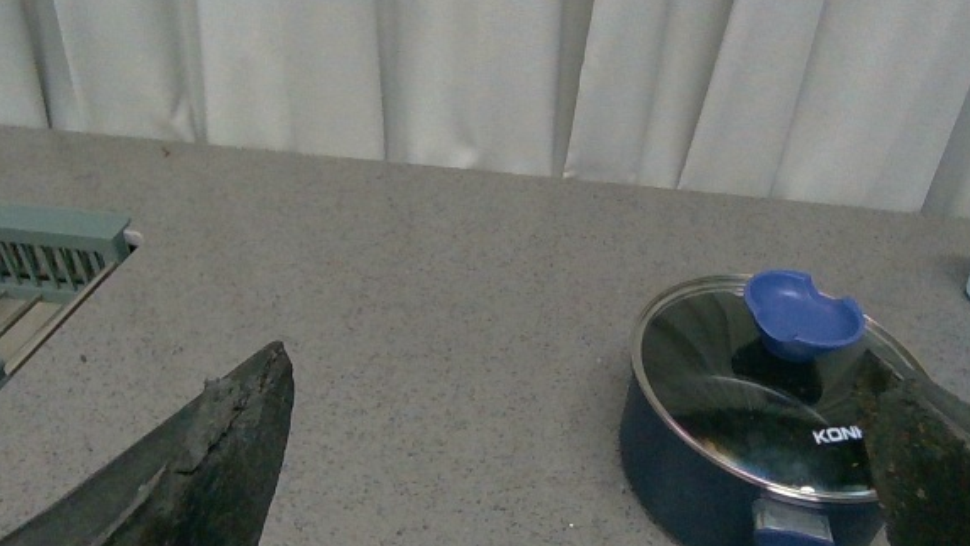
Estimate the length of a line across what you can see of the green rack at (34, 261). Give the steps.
Actual span ~ 8.9 cm
Opposite edges: (43, 299), (51, 208)
Span in the image = sqrt((51 - 43)**2 + (299 - 208)**2) = 91 px
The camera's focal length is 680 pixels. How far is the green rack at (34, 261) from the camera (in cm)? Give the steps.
Depth = focal length * actual span / span in the image = 680 * 8.9 / 91 = 66.5 cm
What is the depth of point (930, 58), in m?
0.63
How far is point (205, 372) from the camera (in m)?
0.47
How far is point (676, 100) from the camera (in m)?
0.69
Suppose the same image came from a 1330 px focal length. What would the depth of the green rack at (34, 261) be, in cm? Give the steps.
Depth = focal length * actual span / span in the image = 1330 * 8.9 / 91 = 130.1 cm
